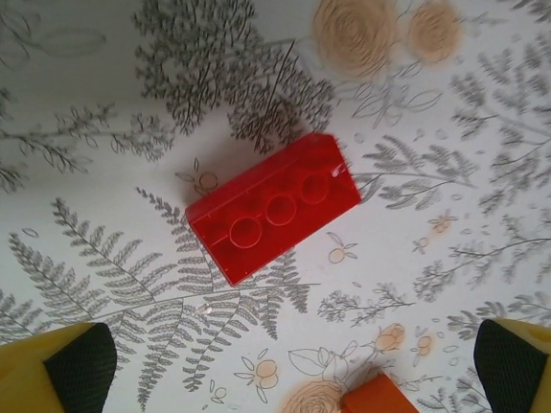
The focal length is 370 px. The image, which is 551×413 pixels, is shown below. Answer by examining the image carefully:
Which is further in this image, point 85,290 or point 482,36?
point 482,36

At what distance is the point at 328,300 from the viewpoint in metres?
0.189

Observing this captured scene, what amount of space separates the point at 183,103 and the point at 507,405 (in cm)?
13.7

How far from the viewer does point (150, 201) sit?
0.151m

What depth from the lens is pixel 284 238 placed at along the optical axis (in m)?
0.147

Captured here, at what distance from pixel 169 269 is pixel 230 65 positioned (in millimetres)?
88

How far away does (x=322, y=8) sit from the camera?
0.501 ft

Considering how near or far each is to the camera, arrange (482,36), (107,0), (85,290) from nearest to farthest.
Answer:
(107,0) < (85,290) < (482,36)

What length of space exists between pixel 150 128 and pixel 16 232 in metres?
0.062

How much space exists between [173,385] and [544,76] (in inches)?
9.87

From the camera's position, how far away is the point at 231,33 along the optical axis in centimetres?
14.5

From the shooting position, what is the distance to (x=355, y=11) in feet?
0.517

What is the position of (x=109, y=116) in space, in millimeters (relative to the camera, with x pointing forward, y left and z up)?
(139, 61, 33)

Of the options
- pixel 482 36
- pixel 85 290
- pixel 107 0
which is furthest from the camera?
pixel 482 36

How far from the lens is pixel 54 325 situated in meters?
0.151

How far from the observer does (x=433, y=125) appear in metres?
0.183

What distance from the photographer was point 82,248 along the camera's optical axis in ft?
0.483

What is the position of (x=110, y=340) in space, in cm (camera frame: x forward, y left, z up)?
(9.5, 4.2, -3.4)

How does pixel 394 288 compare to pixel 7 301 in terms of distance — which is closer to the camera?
pixel 7 301

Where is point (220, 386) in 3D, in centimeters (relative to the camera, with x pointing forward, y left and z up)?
(18.2, 2.6, -8.7)

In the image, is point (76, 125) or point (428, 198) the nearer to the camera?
point (76, 125)

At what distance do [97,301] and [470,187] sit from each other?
7.58 inches

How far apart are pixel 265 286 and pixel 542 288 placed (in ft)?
0.639
